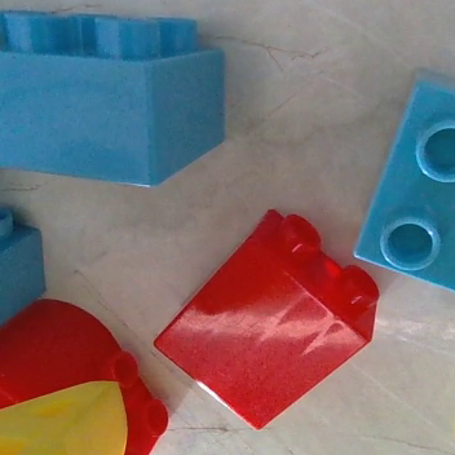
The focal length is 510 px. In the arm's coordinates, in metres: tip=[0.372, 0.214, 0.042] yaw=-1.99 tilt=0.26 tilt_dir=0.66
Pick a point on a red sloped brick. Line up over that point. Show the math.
Red sloped brick: at (268, 323)
Where the gripper would land: (303, 364)
Gap right in the image ≈ -0.007 m
Gap up in the image ≈ 0.009 m
Image right, in the arm's axes = (cos(yaw), sin(yaw)) = (cos(-1.99), sin(-1.99)) = (-0.407, -0.913)
Image up, in the arm's axes = (-sin(yaw), cos(yaw)) = (0.913, -0.407)
Move = gap right × image right + gap up × image up = -0.007 × (-0.407, -0.913) + 0.009 × (0.913, -0.407) = (0.011, 0.003) m
Target = tip + move = (0.372, 0.214) + (0.011, 0.003) = (0.383, 0.217) m
Distance to move = √(0.011² + 0.003²) = 0.011 m
Lined up before the move (within 0.02 m)? 0.011 < 0.02, so yes
